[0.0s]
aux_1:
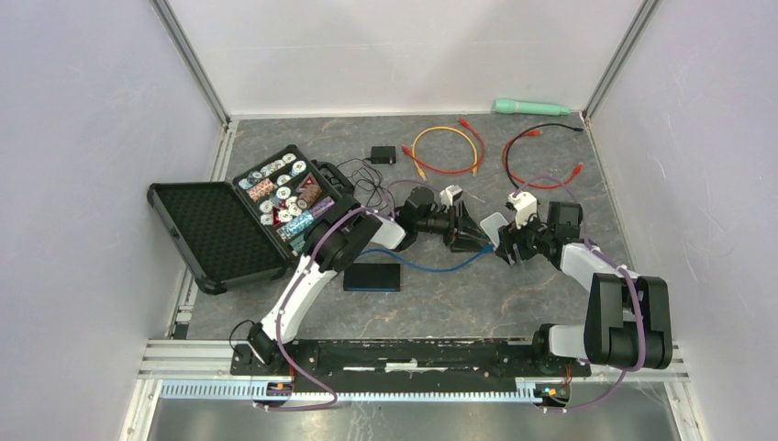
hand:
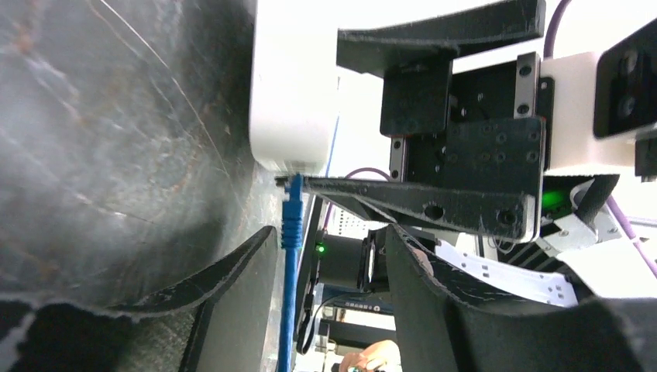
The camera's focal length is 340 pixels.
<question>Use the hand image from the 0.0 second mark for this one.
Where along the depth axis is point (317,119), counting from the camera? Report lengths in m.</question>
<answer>0.112 meters</answer>
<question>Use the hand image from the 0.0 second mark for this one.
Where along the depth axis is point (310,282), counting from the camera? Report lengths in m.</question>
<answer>0.412 meters</answer>
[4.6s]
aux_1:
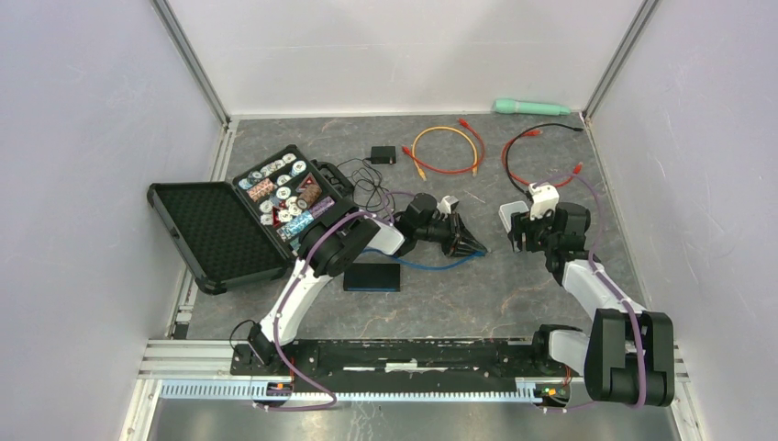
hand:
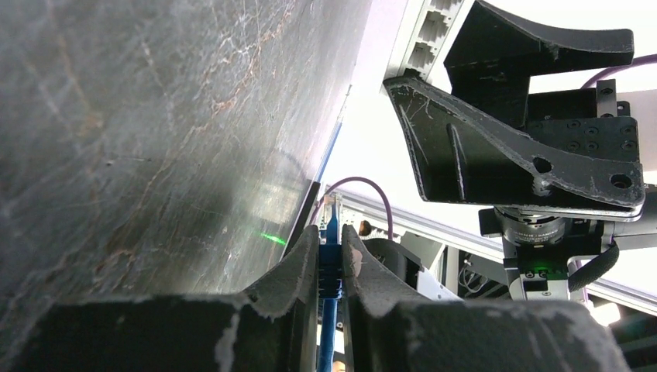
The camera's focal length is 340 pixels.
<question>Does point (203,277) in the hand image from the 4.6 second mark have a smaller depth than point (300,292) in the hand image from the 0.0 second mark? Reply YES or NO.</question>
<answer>YES</answer>
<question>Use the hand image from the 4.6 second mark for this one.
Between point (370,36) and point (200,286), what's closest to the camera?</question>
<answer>point (200,286)</answer>
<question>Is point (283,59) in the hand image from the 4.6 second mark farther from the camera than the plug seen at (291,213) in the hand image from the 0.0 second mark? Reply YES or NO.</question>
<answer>NO</answer>
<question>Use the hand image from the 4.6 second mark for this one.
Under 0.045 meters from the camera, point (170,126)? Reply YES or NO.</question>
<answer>NO</answer>
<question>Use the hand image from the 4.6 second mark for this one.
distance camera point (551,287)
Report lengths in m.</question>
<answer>0.273 meters</answer>
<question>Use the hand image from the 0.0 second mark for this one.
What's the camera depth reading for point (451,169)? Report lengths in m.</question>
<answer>0.191 meters</answer>
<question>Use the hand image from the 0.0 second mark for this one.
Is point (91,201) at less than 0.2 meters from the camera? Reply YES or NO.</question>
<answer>YES</answer>
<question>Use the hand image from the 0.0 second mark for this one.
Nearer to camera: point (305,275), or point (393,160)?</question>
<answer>point (393,160)</answer>
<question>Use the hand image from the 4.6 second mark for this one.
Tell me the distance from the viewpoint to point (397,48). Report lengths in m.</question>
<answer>0.147 meters</answer>
